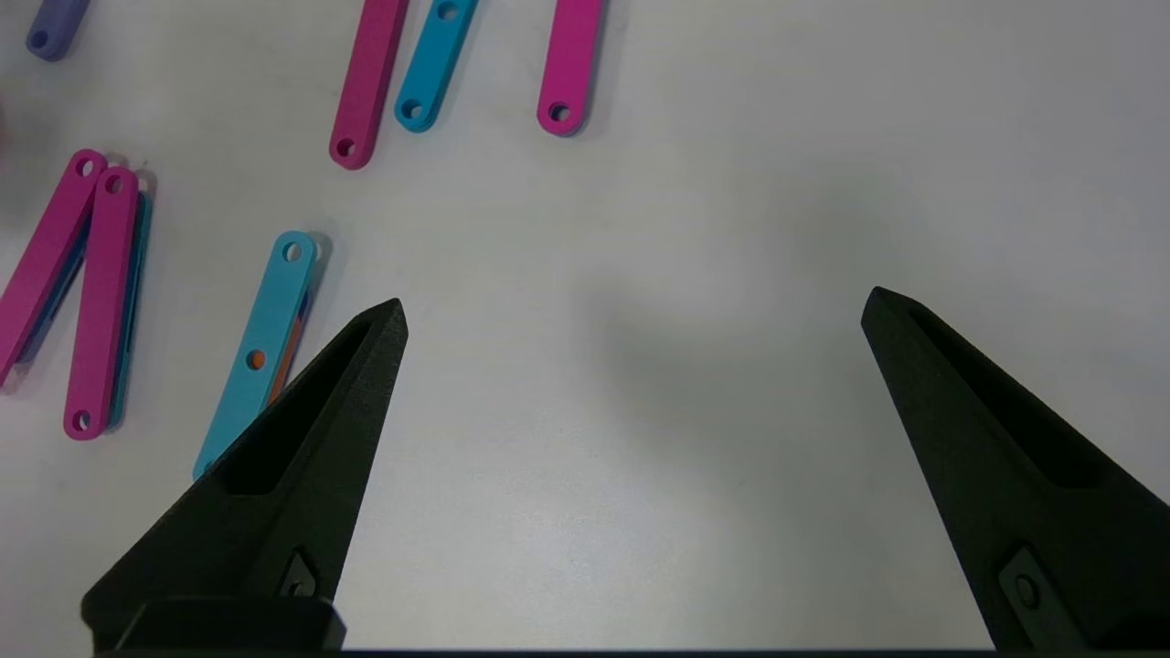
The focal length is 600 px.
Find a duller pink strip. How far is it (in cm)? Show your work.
Location: (562, 111)
Edge pixels: (545, 62), (592, 69)
Apparent size = √((592 - 545)² + (69 - 62)²) = 48 px
Actual size ≈ 2.1 cm
Distance = focal length × actual size / apparent size = 600 × 2.1 / 48 = 26.2 cm
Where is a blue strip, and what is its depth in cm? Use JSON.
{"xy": [281, 293], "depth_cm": 26.1}
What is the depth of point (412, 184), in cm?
27.3
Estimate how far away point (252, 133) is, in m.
0.289
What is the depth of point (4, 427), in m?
0.285
